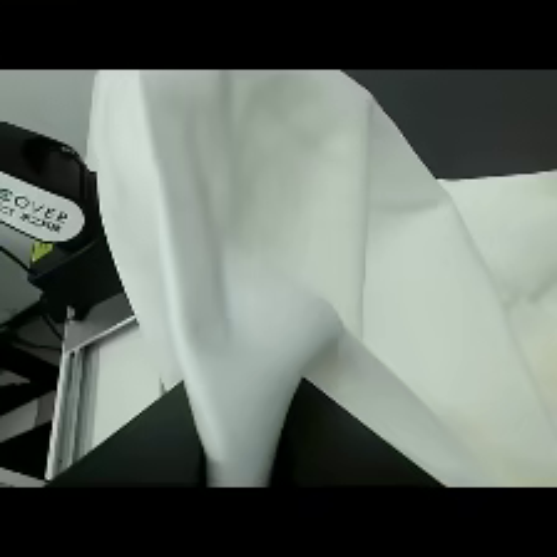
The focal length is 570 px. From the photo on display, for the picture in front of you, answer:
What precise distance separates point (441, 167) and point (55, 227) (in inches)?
13.43

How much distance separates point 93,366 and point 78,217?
0.577 feet

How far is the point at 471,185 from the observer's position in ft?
1.448

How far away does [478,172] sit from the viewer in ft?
1.444

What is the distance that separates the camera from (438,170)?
463 millimetres

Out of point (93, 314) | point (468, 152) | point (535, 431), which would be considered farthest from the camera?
point (93, 314)

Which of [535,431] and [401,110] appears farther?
[401,110]

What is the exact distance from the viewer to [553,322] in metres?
0.354

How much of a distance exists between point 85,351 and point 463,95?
45.7 cm

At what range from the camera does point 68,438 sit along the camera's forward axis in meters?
0.574

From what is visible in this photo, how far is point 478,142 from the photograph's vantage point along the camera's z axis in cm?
45.1

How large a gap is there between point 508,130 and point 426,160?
0.208ft

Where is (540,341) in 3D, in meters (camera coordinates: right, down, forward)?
(0.185, 0.021, 0.353)

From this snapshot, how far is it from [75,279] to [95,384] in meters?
0.112

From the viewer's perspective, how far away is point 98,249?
57.0 centimetres

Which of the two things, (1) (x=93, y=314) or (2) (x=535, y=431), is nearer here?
(2) (x=535, y=431)

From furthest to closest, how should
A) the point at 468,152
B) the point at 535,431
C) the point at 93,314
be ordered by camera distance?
the point at 93,314 > the point at 468,152 > the point at 535,431

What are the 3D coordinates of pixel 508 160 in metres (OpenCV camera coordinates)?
(0.199, -0.110, 0.427)

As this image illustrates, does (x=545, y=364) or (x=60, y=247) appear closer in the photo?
(x=545, y=364)

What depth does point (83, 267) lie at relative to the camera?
585 millimetres

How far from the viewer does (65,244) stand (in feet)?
1.820

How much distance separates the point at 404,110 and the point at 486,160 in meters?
0.103

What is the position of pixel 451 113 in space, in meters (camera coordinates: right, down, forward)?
(0.175, -0.163, 0.477)
